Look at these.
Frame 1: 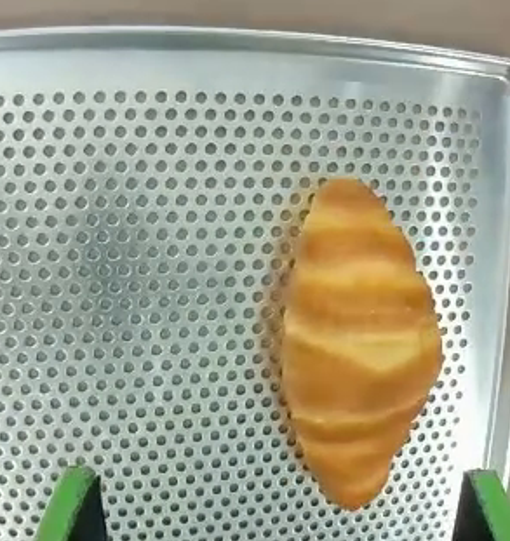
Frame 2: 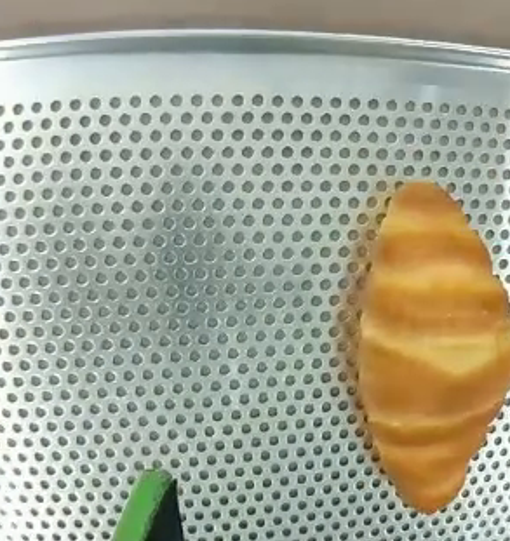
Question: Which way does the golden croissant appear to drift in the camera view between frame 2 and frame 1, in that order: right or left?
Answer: left

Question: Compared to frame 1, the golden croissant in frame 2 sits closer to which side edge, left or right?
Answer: right

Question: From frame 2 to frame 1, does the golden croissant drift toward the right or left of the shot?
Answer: left

